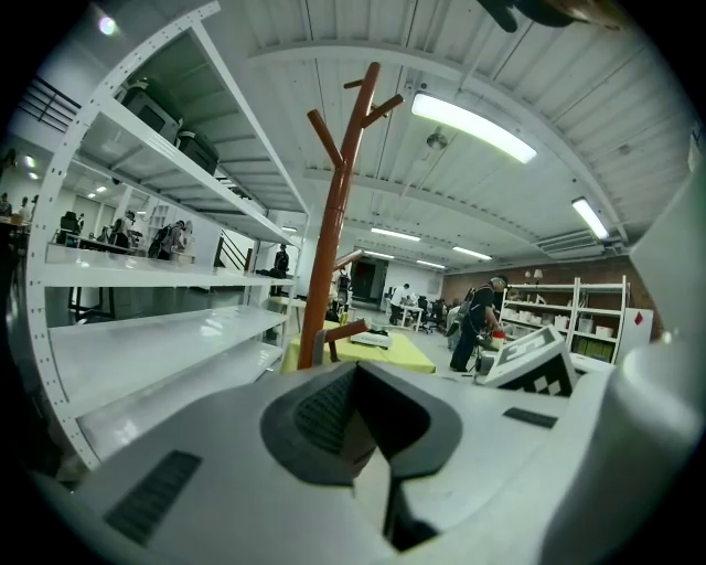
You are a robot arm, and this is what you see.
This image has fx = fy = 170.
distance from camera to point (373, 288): 4.50 metres
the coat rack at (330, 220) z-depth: 0.24 metres
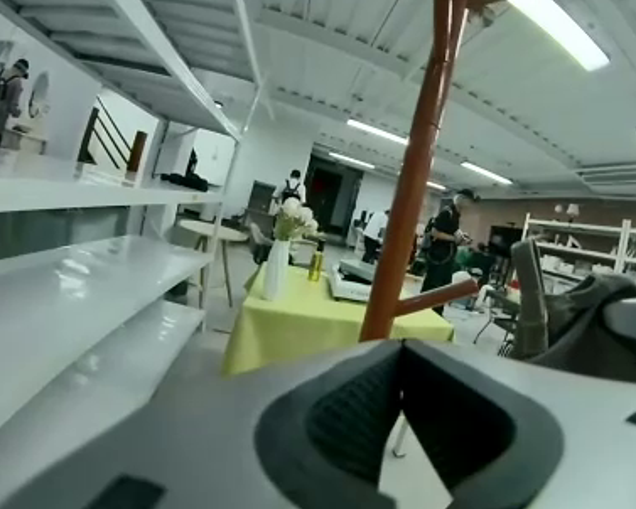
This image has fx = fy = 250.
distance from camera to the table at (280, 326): 0.83 metres
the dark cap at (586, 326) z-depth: 0.11 metres
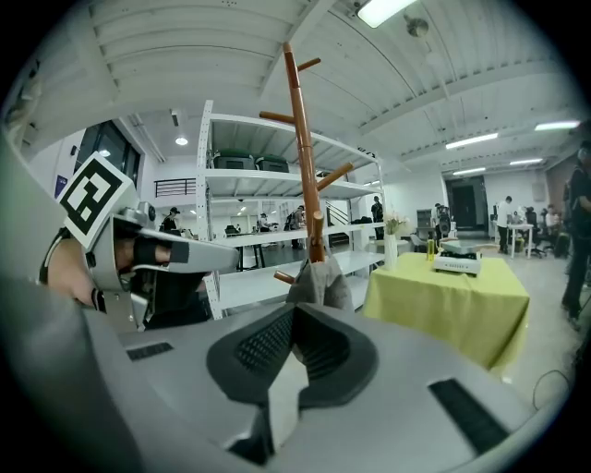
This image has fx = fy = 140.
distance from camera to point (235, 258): 0.15 metres
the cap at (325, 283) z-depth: 0.22 metres
